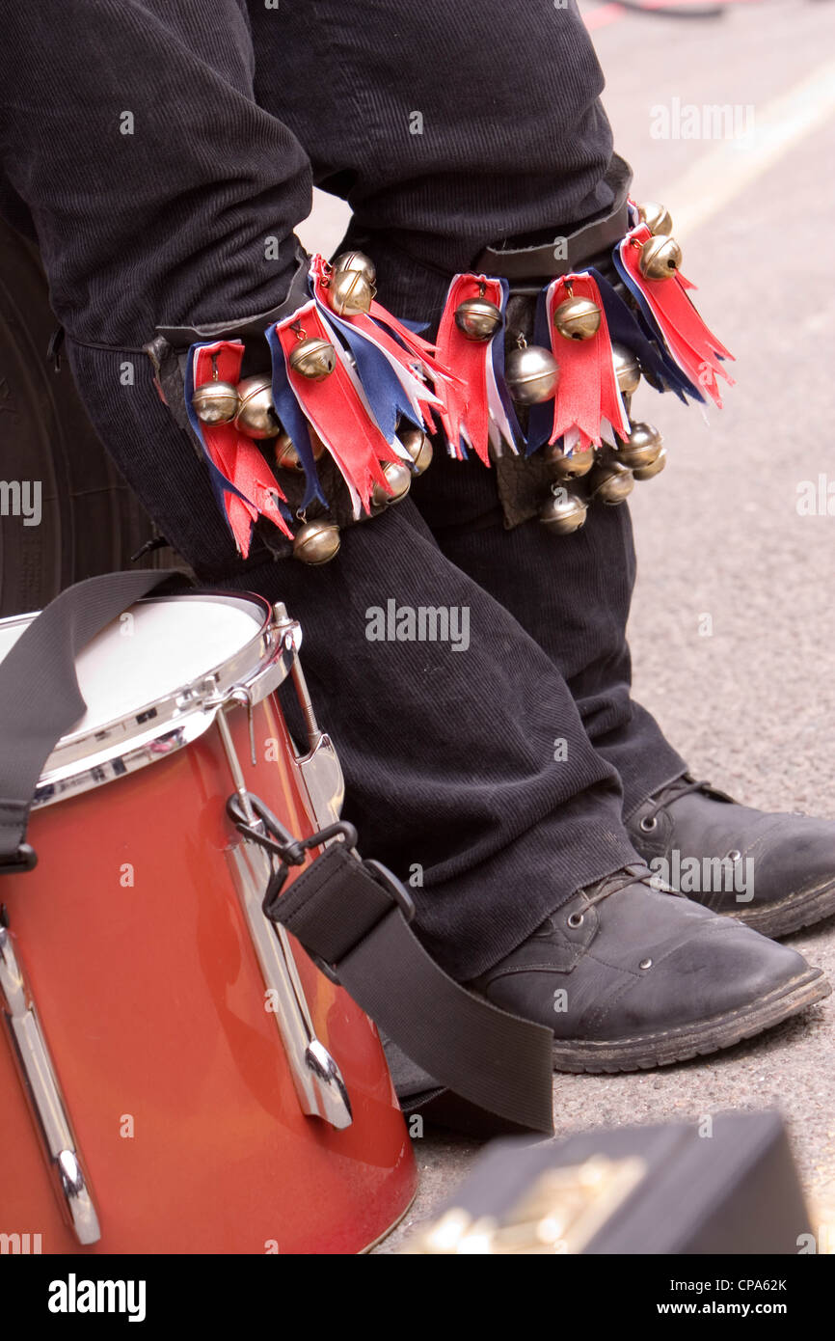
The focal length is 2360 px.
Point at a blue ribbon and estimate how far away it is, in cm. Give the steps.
Pixel: (294, 420)
Endpoints: (267, 327), (325, 506)
Size in the image = sqrt((325 - 267)**2 + (506 - 327)**2) = 188 px
True size ~ 11.9 cm
Depth = focal length * true size / size in the image = 2360 * 11.9 / 188 = 149.4 cm
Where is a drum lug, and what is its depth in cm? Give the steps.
Pixel: (278, 953)
Endpoints: (222, 708), (330, 1123)
Size in the image = sqrt((330 - 222)**2 + (1123 - 708)**2) = 429 px
True size ~ 25.1 cm
Depth = focal length * true size / size in the image = 2360 * 25.1 / 429 = 138.1 cm
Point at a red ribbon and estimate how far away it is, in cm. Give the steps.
Pixel: (237, 451)
Endpoints: (210, 346), (248, 553)
Size in the image = sqrt((248 - 210)**2 + (553 - 346)**2) = 210 px
True size ~ 13.4 cm
Depth = focal length * true size / size in the image = 2360 * 13.4 / 210 = 150.6 cm
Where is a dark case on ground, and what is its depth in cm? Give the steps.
Pixel: (670, 1185)
Endpoints: (467, 1179), (801, 1195)
Size in the image = sqrt((801 - 467)**2 + (1195 - 1179)**2) = 334 px
True size ~ 15.3 cm
Depth = focal length * true size / size in the image = 2360 * 15.3 / 334 = 108.1 cm
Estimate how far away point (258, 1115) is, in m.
1.37
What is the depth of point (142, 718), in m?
1.31
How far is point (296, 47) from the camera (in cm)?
162.6
